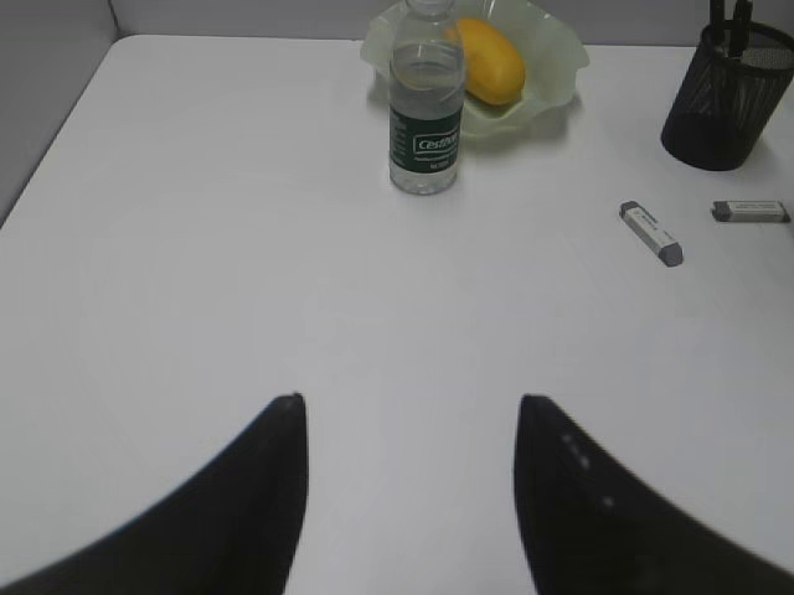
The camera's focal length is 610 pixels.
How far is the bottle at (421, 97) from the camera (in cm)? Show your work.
True size ≈ 5.6 cm
Edges: (390, 97), (463, 97)
Size in pixels = 463 - 390 = 73 px
Depth = focal length · true size / size in pixels = 610 · 5.6 / 73 = 46.8 cm
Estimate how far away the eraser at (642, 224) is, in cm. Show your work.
True size ≈ 6.5 cm
Edges: (622, 204), (680, 262)
Size in pixels = √((680 - 622)² + (262 - 204)²) = 82 px
Depth = focal length · true size / size in pixels = 610 · 6.5 / 82 = 48.4 cm
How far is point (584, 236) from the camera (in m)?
0.490
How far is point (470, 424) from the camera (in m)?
0.378
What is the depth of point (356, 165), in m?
0.543
